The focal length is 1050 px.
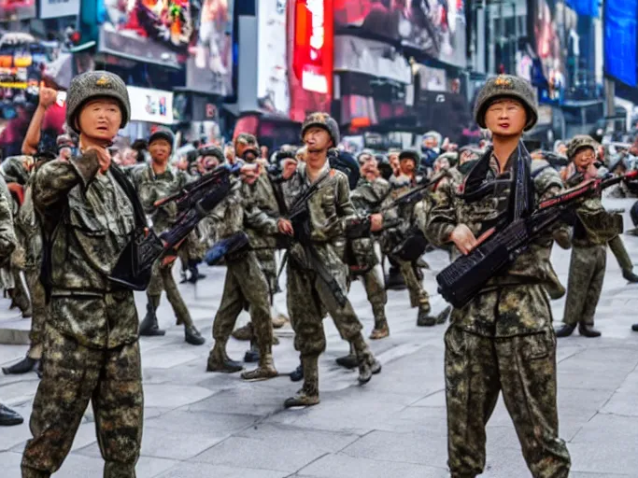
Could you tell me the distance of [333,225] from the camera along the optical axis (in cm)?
816

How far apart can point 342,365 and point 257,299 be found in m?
1.08

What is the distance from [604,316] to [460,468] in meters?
8.14

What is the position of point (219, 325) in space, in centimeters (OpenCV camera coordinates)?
(-90, 78, 946)

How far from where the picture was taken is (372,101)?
4323 centimetres

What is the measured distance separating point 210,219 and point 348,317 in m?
1.82

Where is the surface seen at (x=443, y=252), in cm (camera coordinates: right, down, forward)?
(239, 26, 2015)

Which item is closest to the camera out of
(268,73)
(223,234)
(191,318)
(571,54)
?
(223,234)

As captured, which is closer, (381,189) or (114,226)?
(114,226)

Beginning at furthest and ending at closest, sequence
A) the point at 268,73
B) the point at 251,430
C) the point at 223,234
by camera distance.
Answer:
1. the point at 268,73
2. the point at 223,234
3. the point at 251,430

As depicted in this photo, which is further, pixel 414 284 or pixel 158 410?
pixel 414 284

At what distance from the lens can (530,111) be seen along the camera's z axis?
16.3ft

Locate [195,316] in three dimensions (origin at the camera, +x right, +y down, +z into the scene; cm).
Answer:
(-153, 96, 1298)

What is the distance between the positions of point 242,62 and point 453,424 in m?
29.8

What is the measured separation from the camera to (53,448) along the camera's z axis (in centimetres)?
475

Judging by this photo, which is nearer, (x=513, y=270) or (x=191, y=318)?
(x=513, y=270)

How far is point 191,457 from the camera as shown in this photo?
21.3ft

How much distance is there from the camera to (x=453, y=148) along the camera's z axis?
2098 cm

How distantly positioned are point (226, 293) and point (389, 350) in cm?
195

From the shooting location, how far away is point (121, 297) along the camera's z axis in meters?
4.93

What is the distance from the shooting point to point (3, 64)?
21983 millimetres

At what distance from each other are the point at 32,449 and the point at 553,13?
64.6 metres

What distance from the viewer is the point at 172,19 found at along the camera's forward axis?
29074mm
